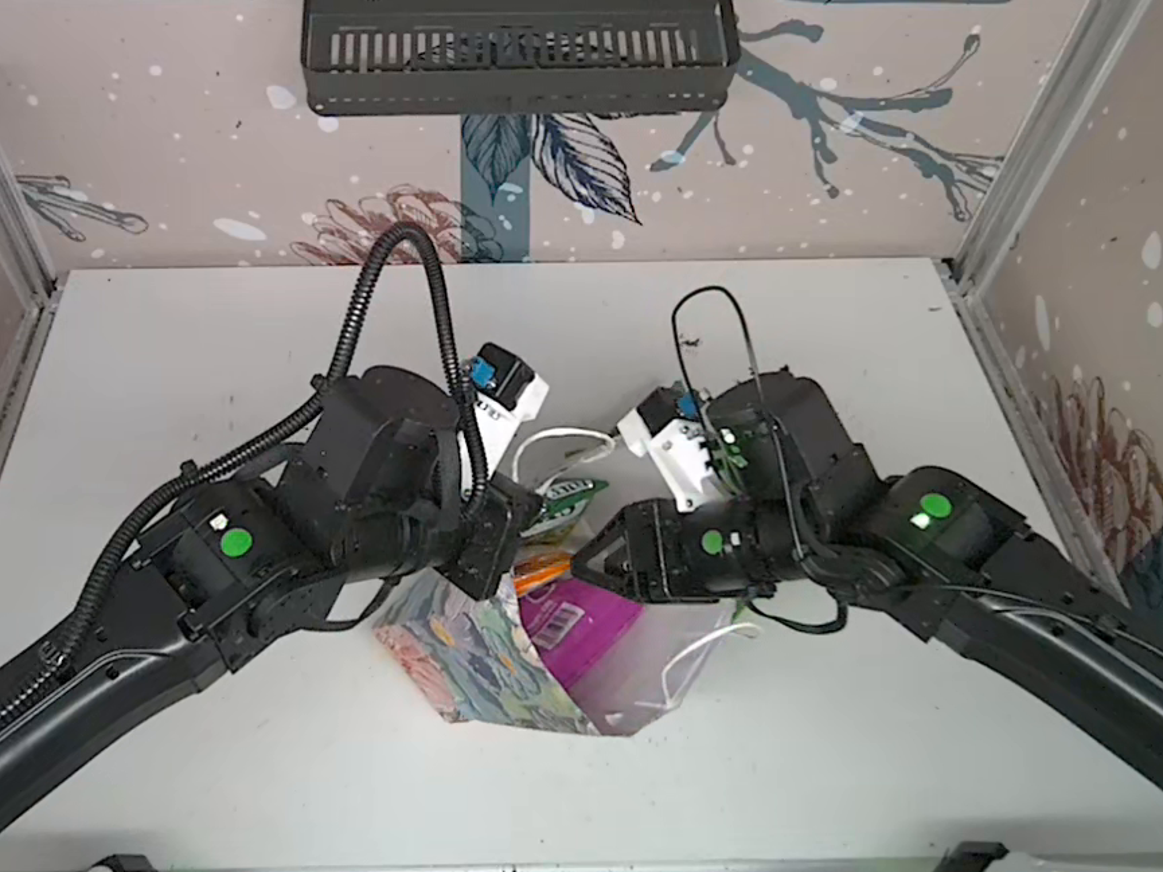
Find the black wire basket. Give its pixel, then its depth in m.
(398, 50), 0.952 m
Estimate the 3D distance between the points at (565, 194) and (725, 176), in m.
0.192
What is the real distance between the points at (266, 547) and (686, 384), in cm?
32.6
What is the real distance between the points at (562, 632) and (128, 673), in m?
0.424
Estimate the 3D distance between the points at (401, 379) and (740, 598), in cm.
31.0
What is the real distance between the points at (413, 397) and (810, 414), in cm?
23.1
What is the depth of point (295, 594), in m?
0.478
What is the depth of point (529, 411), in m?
0.612
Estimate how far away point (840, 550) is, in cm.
53.7
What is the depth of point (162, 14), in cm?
101.9
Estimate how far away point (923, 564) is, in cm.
50.0
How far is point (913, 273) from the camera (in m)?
1.234
